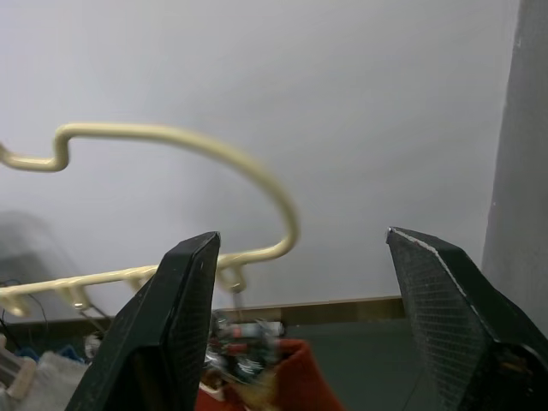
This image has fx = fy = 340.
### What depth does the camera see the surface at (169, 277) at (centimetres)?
It's about 7.4 centimetres away.

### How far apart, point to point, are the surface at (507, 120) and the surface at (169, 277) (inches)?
It's about 33.6 inches.

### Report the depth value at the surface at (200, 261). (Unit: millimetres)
Depth: 83 millimetres.

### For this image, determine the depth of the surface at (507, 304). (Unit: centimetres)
Maybe 6.6 centimetres.

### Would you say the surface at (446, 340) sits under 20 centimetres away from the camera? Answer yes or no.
Yes.

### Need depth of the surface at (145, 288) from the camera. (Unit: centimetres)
About 7.4 centimetres from the camera.

